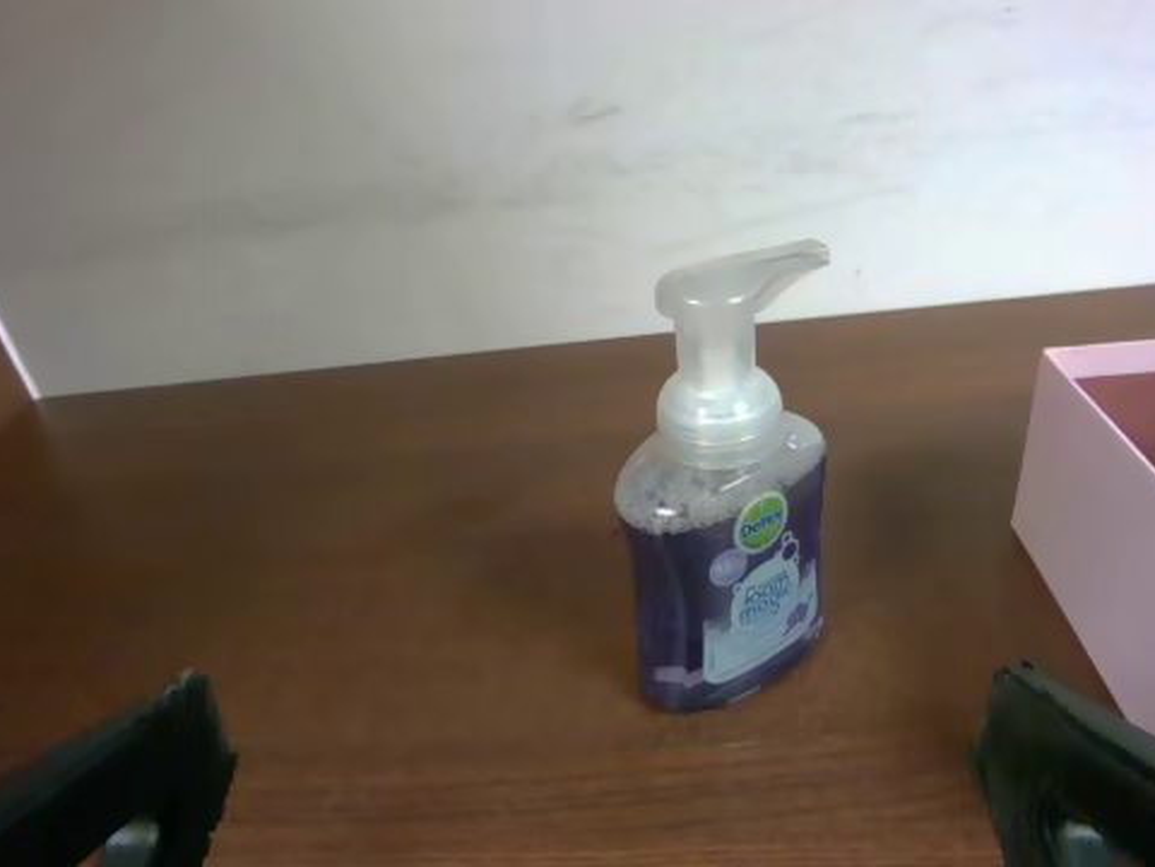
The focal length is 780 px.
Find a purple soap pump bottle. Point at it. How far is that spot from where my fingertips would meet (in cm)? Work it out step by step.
Where the fingertips would meet: at (600, 712), depth ≈ 9.5 cm
Purple soap pump bottle: at (720, 480), depth ≈ 25.5 cm
Forward = object depth - fingertip depth = 25.5 - 9.5 = 16.0 cm
Right of the fingertips ≈ 3.7 cm
Down from the fingertips ≈ -1.9 cm
Straight-line distance = sqrt(forward^2 + right^2 + down^2) = sqrt(16.0^2 + 3.7^2 + (-1.9)^2) = 16.5 cm
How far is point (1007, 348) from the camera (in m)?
0.535
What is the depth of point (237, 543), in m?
0.449
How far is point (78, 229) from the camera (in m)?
0.612
